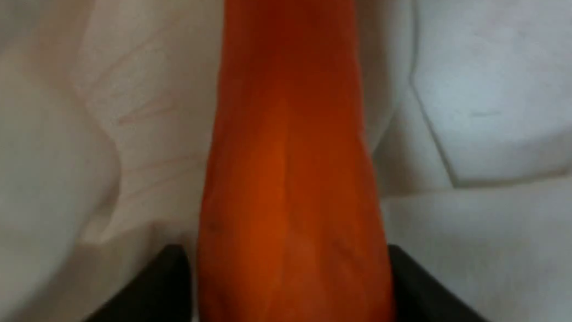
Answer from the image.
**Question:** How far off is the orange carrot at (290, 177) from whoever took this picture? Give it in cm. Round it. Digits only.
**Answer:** 8

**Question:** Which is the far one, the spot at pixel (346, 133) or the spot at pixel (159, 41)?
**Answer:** spot at pixel (159, 41)

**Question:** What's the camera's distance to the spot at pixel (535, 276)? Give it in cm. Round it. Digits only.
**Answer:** 12

